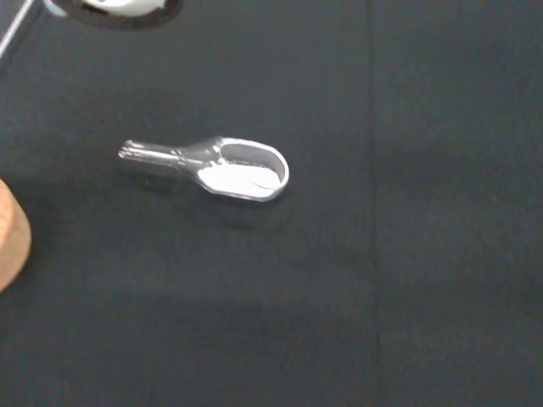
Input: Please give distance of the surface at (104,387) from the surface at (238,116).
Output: About 19.2 cm.
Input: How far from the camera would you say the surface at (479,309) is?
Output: Its depth is about 29.9 cm.
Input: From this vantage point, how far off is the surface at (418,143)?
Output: Somewhere near 36.1 cm.
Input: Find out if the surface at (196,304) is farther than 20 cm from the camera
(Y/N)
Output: Y
